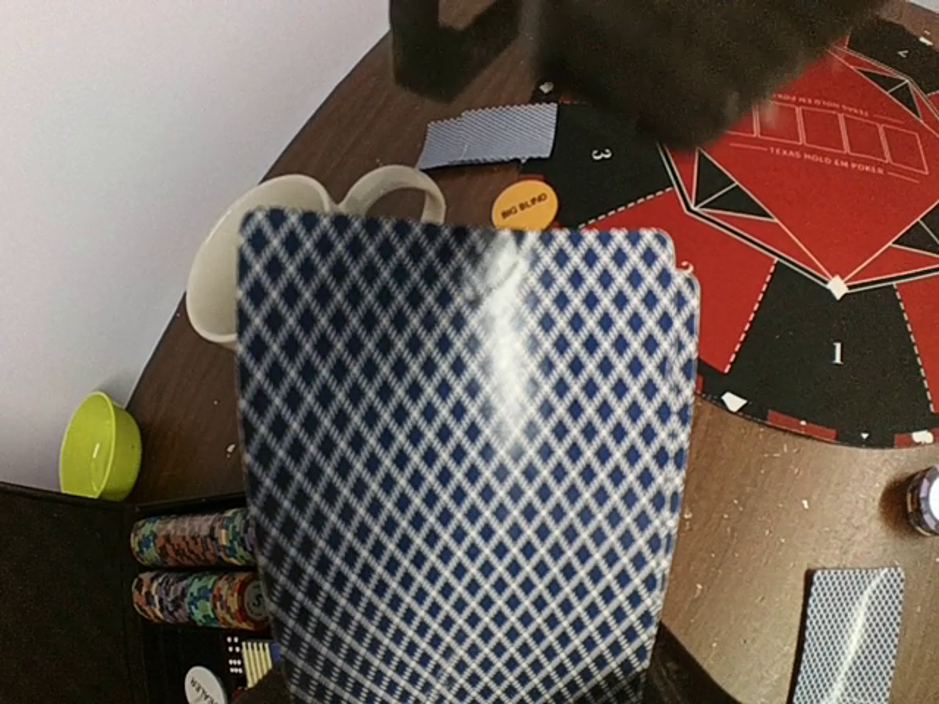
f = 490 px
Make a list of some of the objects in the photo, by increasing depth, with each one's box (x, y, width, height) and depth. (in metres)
white mug: [186, 166, 260, 183]; 0.234 m
poker chip: [132, 572, 136, 59]; 0.258 m
red black poker mat: [522, 21, 417, 426]; 0.270 m
poker chip: [131, 509, 124, 59]; 0.274 m
poker chip: [492, 179, 67, 51]; 0.337 m
lime green bowl: [60, 392, 82, 110]; 0.385 m

